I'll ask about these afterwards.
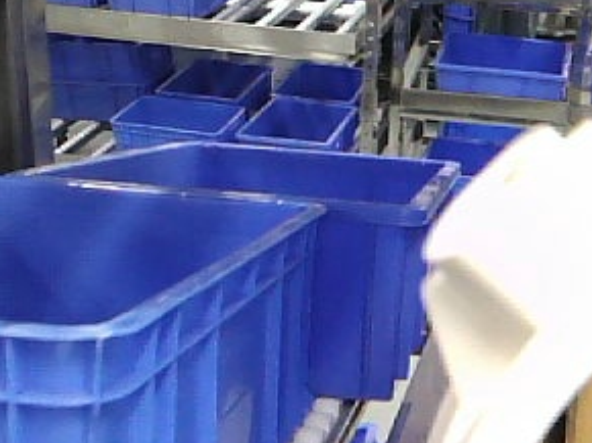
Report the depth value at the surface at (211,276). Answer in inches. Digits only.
21
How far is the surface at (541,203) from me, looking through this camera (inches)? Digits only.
4
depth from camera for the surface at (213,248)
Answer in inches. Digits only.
33
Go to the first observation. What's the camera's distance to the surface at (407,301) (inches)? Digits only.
33
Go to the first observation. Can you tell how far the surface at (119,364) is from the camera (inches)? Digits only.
17
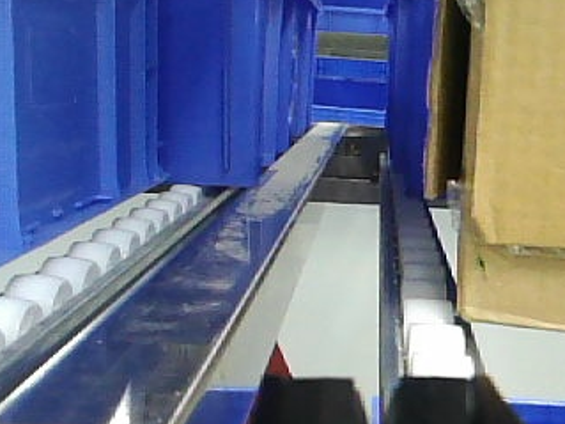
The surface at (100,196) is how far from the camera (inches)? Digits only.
21
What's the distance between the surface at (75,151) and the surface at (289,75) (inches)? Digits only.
14
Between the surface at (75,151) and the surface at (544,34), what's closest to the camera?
surface at (544,34)
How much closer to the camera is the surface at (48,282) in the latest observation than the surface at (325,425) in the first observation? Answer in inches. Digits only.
16
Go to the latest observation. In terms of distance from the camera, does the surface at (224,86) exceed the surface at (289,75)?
No
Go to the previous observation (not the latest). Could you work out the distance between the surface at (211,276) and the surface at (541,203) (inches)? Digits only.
17
